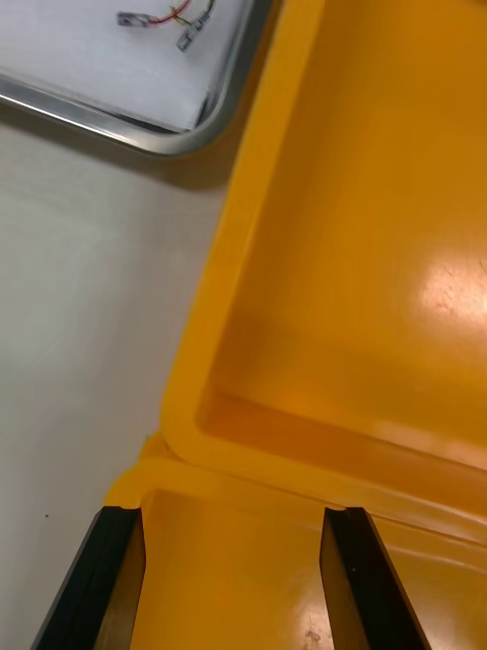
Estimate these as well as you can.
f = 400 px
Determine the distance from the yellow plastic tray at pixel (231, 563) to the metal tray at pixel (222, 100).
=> 27.8 cm
